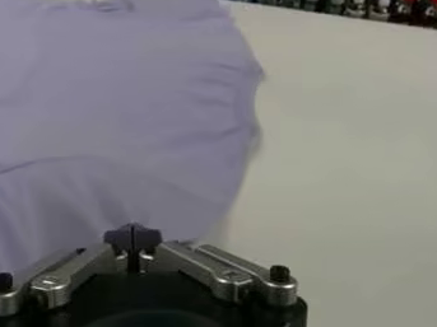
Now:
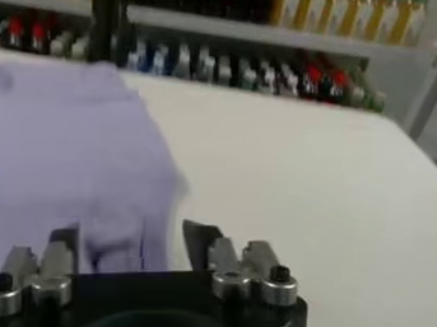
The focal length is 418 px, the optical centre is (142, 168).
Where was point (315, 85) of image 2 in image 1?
[408, 7]
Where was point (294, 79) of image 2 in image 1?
[386, 1]
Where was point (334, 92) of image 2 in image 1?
[429, 13]
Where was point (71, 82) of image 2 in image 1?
[177, 10]
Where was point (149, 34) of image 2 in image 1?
out of view
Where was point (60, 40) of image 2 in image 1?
out of view
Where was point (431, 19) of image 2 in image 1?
out of view
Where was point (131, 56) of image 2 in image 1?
out of view
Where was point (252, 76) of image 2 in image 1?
out of view
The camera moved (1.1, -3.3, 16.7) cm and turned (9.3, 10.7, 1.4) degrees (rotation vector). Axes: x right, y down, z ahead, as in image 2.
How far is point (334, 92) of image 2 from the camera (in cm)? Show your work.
In image 1: (429, 13)
Lens distortion: too large to triangulate
Estimated depth ~ 133.3 cm
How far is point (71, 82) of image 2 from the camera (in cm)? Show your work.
In image 1: (177, 10)
Lens distortion: small
Corrected for the turn = (177, 10) rotated by (-9.3, -10.7, -1.4) degrees = (96, 84)
Parallax in x = 96 - 71 = 25 px
Pixels from centre = 96 - 142 = -46 px
Depth = (focal length * move right - pixels from centre * move ahead) / parallax = (418 * 1.1 - (-46) * 16.7) / 25 = (459.8 - (-768.2)) / 25 = 1228 / 25 = 49.1 cm
